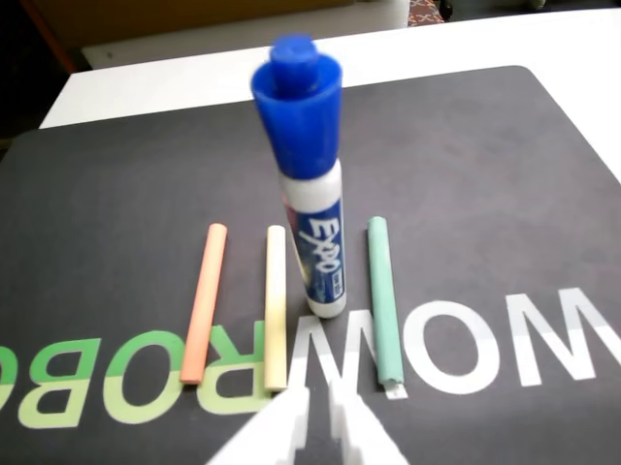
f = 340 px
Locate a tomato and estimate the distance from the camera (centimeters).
I can't spot any tomato.

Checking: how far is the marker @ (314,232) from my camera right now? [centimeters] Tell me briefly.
It's 9.9cm away.

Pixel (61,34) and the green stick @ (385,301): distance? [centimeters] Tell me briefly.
~46.1cm

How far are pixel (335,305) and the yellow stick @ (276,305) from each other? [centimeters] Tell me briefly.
About 2.8cm, straight-line.

